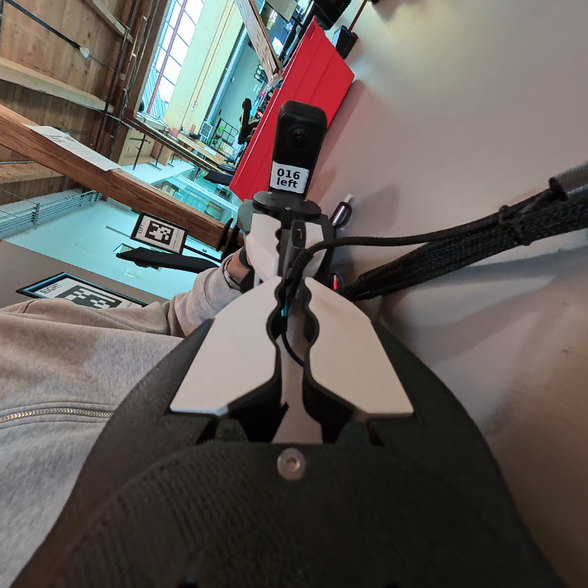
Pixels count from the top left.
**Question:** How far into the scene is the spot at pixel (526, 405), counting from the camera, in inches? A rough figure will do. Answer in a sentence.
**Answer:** From where the picture was taken, the spot at pixel (526, 405) is about 4 inches away.

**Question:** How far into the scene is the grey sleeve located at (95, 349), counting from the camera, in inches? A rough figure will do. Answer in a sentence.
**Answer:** From where the picture was taken, the grey sleeve located at (95, 349) is about 12 inches away.

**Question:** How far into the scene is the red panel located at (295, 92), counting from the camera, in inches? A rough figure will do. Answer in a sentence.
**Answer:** From where the picture was taken, the red panel located at (295, 92) is about 16 inches away.

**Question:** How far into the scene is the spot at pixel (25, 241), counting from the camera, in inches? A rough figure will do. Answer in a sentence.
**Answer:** From where the picture was taken, the spot at pixel (25, 241) is about 134 inches away.

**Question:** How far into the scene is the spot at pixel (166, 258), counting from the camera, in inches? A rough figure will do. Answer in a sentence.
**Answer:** From where the picture was taken, the spot at pixel (166, 258) is about 48 inches away.

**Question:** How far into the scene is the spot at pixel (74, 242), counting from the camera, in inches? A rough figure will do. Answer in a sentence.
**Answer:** From where the picture was taken, the spot at pixel (74, 242) is about 155 inches away.

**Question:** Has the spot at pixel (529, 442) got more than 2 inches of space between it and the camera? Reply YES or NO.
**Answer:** YES.

